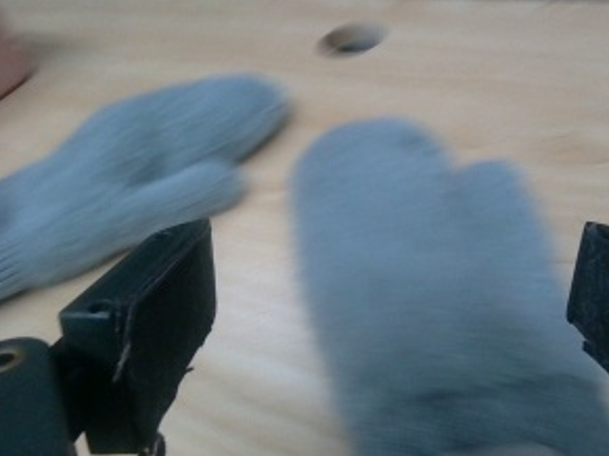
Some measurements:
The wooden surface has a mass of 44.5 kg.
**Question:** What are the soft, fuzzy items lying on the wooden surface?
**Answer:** They are a pair of knitted mittens.

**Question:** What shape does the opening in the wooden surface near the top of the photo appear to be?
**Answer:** The opening appears oval.

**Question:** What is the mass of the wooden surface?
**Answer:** The wooden surface has a mass of 44.5 kg.

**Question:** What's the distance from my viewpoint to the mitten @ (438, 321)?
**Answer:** about 6.2 inches

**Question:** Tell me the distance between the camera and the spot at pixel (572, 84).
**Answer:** about 10.4 inches

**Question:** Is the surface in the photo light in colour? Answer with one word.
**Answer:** Yes

